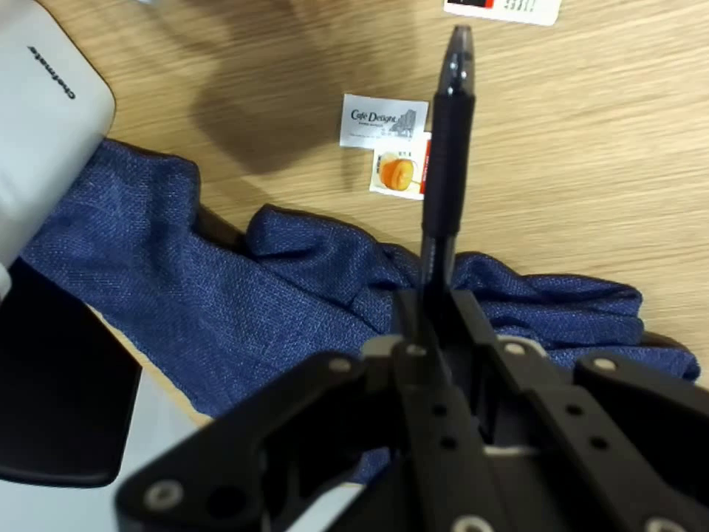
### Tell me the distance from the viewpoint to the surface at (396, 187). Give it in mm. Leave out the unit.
408

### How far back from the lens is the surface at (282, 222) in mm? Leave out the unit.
428

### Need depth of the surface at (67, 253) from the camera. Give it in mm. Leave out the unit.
508

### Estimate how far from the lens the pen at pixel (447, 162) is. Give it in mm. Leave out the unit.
145

